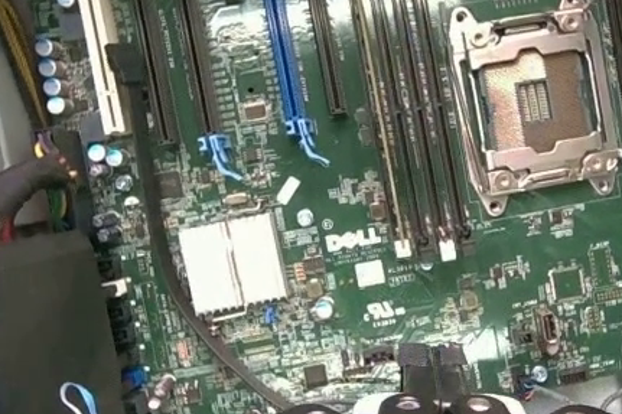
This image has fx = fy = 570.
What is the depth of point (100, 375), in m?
0.24
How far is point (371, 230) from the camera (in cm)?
28.1
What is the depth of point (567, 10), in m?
0.28
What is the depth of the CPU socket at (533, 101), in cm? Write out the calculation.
Actual size: about 8.3 cm
Edge pixels: (518, 18), (549, 185)
Apparent size = sqrt((549 - 518)^2 + (185 - 18)^2) = 170 px
Depth = focal length * actual size / apparent size = 570 * 8.3 / 170 = 27.8 cm
